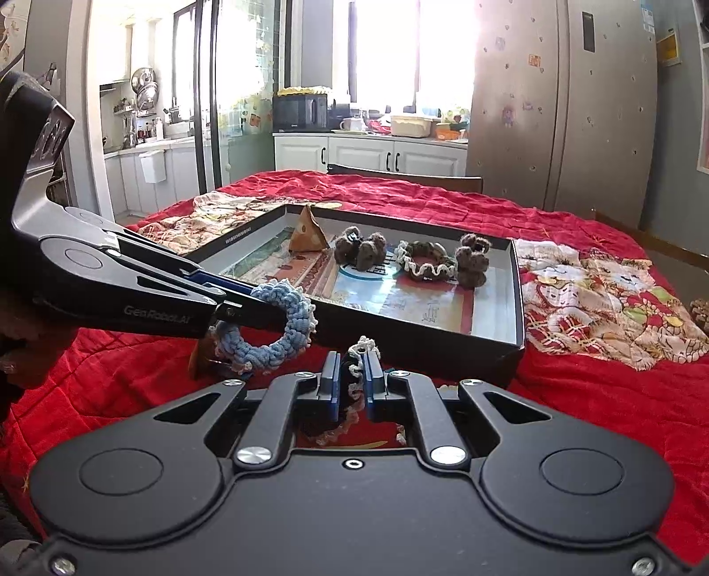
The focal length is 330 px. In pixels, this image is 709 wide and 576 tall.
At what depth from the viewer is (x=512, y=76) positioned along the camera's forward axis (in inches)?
43.96

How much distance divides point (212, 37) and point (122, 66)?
96.04 inches

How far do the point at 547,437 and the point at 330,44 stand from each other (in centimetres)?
269.9

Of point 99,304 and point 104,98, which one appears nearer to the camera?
point 99,304

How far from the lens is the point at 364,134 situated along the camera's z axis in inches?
74.33

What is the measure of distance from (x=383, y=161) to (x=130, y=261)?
1947 millimetres

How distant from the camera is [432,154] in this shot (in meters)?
1.777

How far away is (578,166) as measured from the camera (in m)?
1.149

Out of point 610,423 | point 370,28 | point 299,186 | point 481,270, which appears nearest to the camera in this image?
point 610,423

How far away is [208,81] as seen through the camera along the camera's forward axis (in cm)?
161.1

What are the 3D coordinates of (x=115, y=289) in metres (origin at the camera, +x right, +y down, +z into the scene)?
(-0.087, 0.004, 0.099)

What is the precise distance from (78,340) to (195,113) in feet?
6.228

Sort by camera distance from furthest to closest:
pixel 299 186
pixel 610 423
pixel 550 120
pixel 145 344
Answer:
pixel 550 120 → pixel 299 186 → pixel 145 344 → pixel 610 423

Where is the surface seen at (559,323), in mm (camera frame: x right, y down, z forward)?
(205, 44, 279)

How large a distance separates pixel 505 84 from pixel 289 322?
1.471 m

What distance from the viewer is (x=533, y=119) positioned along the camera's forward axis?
1.164 m

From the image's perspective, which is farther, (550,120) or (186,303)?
(550,120)

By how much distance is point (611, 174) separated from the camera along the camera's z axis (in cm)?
108.4

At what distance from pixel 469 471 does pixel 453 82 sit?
239.9 centimetres

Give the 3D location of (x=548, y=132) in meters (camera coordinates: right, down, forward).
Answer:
(0.857, -0.642, 1.156)

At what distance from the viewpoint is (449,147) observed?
5.634ft

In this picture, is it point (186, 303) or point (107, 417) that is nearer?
point (186, 303)

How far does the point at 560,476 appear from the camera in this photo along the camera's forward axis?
0.141ft
